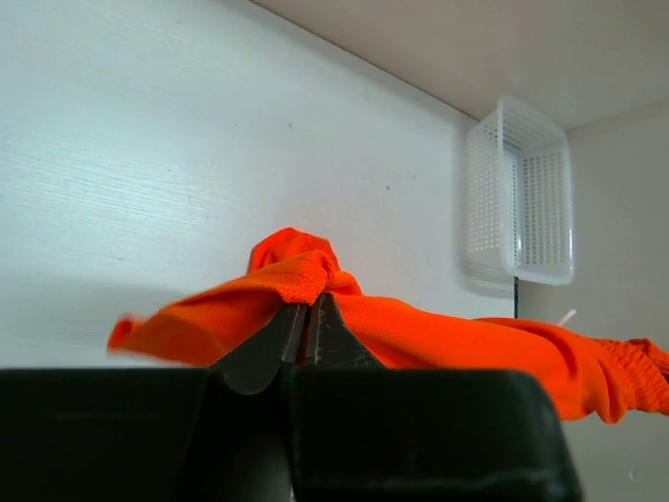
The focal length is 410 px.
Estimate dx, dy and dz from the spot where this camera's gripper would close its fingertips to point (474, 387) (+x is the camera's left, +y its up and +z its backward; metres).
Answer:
(-0.017, 0.006, 0.116)

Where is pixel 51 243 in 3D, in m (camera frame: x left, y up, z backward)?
(0.293, 0.013, -0.433)

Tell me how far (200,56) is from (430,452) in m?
0.61

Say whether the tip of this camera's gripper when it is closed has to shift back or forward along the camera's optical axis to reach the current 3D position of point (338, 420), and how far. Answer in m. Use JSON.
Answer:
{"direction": "back", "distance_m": 0.118}

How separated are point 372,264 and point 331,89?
293 mm

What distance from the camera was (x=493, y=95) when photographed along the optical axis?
79.1 cm

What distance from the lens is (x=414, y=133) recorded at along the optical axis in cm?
76.9

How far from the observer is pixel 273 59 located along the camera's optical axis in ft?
2.00

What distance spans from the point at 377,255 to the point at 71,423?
0.67m

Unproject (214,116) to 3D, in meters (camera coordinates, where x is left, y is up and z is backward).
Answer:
(0.150, 0.186, -0.550)

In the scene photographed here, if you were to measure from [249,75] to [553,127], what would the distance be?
65.5cm

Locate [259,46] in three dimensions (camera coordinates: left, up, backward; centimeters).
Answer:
(9.8, 30.6, -60.0)

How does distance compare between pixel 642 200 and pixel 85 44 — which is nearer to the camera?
pixel 85 44

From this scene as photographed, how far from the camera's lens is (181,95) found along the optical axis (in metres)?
0.53

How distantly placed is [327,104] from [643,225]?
0.64m

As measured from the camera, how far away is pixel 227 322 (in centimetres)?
15.0

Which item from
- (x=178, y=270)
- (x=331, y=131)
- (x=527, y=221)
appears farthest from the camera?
(x=527, y=221)

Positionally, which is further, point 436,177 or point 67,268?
point 436,177

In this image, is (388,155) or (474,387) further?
(388,155)

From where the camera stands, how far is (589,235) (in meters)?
0.84

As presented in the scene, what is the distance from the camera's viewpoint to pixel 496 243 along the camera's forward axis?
2.451 ft

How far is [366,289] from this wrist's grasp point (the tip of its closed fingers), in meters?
0.52

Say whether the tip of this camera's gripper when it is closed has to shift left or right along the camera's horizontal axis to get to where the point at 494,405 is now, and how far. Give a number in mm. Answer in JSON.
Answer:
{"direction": "right", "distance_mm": 19}

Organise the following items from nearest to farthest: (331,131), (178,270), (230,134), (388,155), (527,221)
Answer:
(178,270) → (230,134) → (331,131) → (388,155) → (527,221)

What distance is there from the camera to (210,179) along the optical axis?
53.8 centimetres

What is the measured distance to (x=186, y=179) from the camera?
1.706 ft

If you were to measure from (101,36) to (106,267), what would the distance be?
27.4 centimetres
